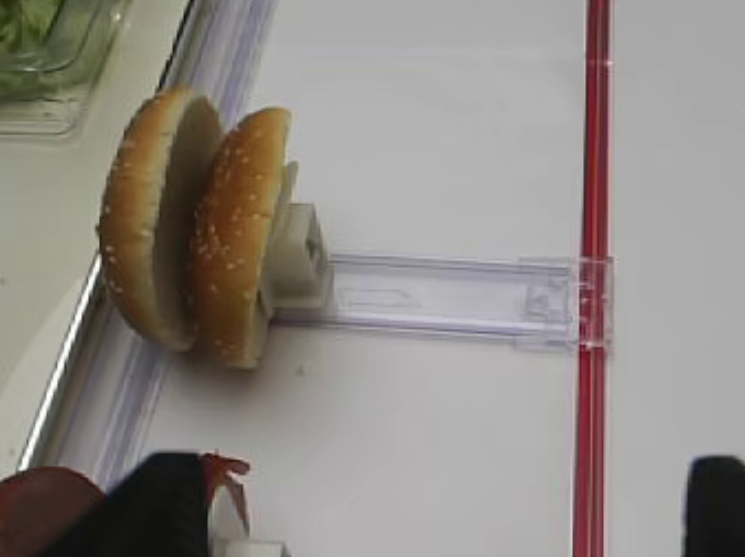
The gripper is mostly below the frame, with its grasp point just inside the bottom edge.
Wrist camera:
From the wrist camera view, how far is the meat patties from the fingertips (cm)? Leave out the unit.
22.9
